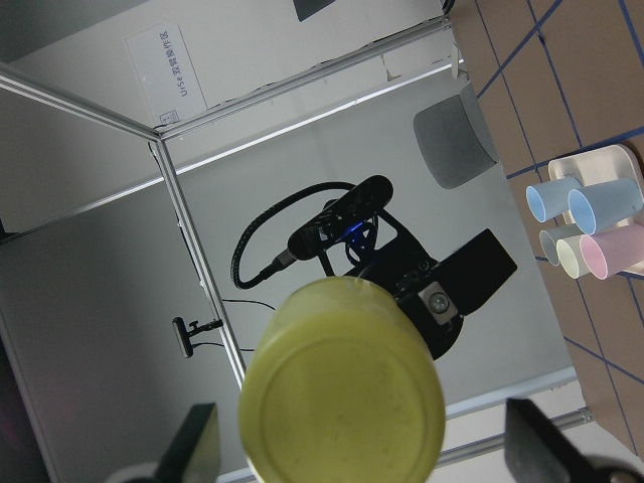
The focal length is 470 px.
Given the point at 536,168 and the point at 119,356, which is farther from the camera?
the point at 119,356

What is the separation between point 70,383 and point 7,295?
2.116 feet

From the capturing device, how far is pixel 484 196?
2464 mm

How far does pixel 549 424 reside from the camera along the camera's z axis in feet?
0.414

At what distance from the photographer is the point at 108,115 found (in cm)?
108.7

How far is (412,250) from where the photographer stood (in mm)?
315

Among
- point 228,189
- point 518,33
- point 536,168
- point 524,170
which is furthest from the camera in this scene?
point 228,189

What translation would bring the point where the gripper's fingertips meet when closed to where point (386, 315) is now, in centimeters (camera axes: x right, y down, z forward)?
(1.1, -3.1, 0.9)

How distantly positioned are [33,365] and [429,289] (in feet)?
10.341

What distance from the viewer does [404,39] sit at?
131.5cm

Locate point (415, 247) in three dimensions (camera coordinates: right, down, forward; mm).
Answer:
(61, 4, 315)

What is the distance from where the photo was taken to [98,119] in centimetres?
106.2

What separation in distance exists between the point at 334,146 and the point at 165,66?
3.383ft

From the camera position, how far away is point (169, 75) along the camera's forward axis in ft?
8.451

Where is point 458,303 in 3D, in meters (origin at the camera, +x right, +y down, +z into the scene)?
(0.077, 0.036, 0.270)

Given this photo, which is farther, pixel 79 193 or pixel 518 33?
pixel 79 193

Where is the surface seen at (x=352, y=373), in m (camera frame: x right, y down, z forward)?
(0.010, 0.044, 0.157)

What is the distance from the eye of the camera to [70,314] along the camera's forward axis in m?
2.720

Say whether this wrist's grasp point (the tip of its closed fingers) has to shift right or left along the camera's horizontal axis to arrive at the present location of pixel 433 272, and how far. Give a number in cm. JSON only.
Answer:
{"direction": "right", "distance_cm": 5.1}

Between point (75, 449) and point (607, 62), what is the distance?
319.4cm

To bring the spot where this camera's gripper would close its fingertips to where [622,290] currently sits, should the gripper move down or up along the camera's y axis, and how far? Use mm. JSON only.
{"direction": "down", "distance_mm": 34}

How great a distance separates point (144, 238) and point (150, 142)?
4.615 ft

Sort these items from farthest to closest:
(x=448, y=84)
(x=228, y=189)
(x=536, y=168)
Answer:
(x=228, y=189)
(x=448, y=84)
(x=536, y=168)

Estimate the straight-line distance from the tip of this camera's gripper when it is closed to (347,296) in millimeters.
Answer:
44

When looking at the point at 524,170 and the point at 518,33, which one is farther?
the point at 524,170

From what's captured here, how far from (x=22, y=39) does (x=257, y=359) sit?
3221 millimetres

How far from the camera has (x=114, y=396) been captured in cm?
272.6
